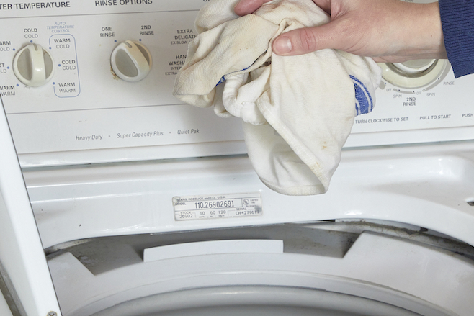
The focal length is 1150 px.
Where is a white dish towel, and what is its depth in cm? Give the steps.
Location: (277, 89)
Opposite edges: (203, 8), (339, 160)
Size in the image = √((339 − 203)² + (160 − 8)²) = 204 px
Physical size ≈ 17.5 cm
Depth = focal length × physical size / size in the image = 1150 × 17.5 / 204 = 98.7 cm
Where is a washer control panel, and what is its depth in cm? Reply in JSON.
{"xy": [132, 69], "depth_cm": 110.1}
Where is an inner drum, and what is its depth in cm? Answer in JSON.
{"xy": [287, 304], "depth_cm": 117.3}
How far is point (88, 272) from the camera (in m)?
1.09
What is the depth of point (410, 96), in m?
1.17
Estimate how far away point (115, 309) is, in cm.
111.5
